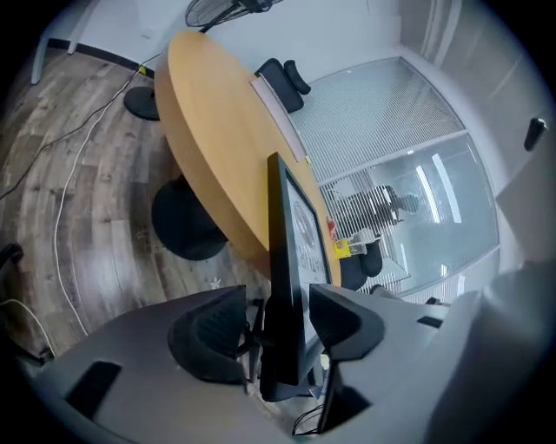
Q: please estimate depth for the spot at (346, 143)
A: About 35.5 inches
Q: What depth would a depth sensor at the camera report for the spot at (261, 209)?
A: About 4.0 inches
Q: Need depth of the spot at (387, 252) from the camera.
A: About 32.8 inches
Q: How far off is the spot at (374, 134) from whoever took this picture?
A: About 31.4 inches
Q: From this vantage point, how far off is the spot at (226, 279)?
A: About 33.5 inches
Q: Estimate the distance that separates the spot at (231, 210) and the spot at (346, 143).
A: About 46.6 inches
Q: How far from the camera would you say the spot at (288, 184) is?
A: About 5.4 inches
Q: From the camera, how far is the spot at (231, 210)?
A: About 3.1 inches
